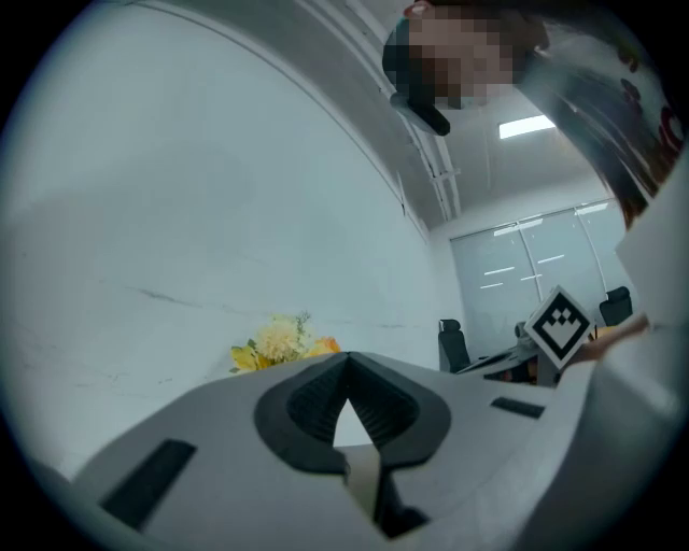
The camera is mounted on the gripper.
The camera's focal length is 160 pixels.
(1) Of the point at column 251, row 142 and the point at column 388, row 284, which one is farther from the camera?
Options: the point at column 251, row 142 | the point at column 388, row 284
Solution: the point at column 388, row 284
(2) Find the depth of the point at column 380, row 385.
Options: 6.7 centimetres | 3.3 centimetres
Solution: 6.7 centimetres
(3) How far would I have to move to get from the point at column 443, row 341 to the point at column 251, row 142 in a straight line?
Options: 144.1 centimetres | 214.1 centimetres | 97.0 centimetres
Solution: 214.1 centimetres
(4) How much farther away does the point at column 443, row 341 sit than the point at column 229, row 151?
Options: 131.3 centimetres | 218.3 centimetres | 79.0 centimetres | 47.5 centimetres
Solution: 131.3 centimetres
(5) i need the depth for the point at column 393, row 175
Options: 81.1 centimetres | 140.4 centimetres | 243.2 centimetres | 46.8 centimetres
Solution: 140.4 centimetres
